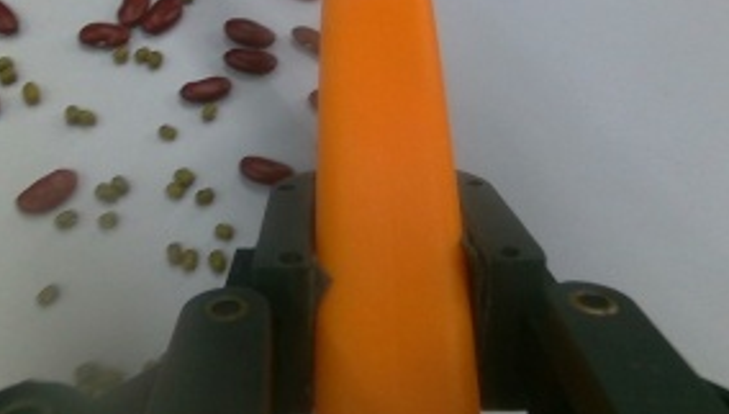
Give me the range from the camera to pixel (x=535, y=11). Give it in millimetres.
209 mm

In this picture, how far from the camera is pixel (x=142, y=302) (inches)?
5.2 in

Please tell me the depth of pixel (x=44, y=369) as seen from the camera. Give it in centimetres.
12.2 cm

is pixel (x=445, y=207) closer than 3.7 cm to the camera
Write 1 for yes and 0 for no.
0

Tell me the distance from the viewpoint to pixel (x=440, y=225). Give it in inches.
3.2 in

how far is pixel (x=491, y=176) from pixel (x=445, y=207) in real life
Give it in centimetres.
9.3 cm

